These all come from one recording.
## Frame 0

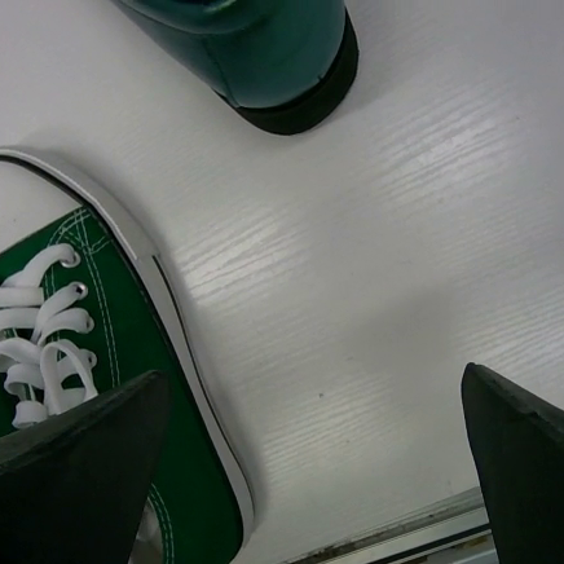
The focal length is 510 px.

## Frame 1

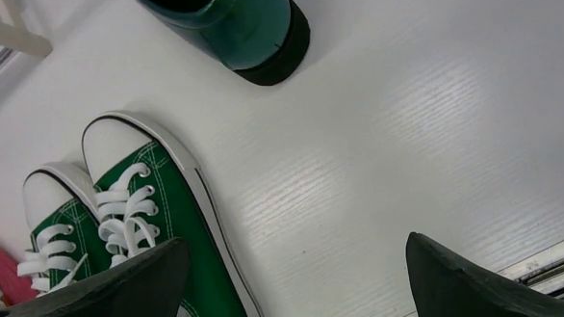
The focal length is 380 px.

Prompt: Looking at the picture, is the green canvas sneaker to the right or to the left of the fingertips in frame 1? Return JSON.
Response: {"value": "left"}

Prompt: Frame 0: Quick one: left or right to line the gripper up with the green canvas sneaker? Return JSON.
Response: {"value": "left"}

